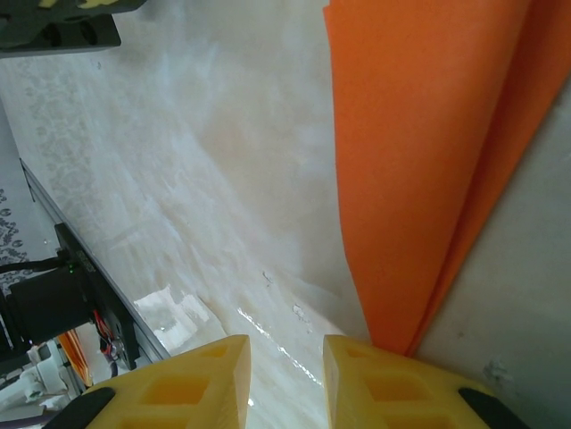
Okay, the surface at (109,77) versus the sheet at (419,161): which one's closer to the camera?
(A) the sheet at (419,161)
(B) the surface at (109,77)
A

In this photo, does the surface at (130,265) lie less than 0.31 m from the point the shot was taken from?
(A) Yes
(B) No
A

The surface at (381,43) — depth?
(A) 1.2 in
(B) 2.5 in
B

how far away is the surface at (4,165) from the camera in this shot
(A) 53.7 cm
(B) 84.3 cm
A

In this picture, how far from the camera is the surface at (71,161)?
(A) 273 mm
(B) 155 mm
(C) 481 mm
A

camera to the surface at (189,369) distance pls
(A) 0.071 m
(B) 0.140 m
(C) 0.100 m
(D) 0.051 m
A

